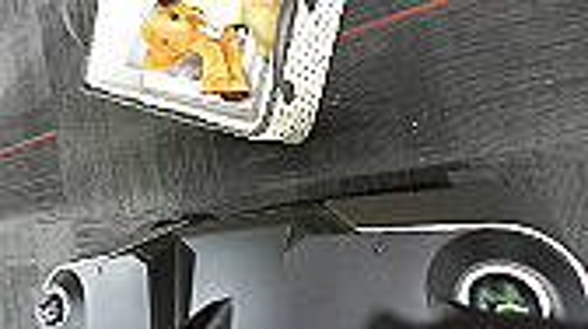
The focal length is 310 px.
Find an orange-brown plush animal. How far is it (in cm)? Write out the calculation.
Location: (180, 33)
Opposite edges: (145, 26), (238, 67)
Size in the image = √((238 − 145)² + (67 − 26)²) = 102 px
Actual size ≈ 13.7 cm
Distance = focal length × actual size / size in the image = 310 × 13.7 / 102 = 41.6 cm
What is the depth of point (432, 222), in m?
0.262
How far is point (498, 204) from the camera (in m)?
0.276
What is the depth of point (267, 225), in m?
0.367
